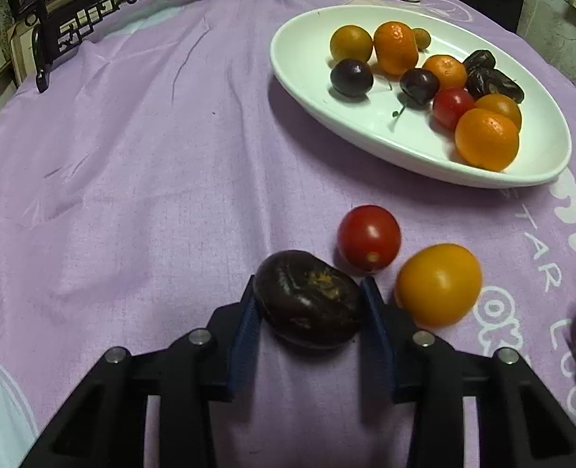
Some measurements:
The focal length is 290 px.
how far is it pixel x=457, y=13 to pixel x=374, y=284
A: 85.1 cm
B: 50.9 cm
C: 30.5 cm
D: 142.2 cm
B
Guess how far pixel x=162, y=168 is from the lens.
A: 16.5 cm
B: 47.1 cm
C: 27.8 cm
A
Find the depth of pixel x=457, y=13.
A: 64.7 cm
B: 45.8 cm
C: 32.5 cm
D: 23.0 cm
C
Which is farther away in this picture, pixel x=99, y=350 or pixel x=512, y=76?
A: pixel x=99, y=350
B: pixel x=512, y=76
B
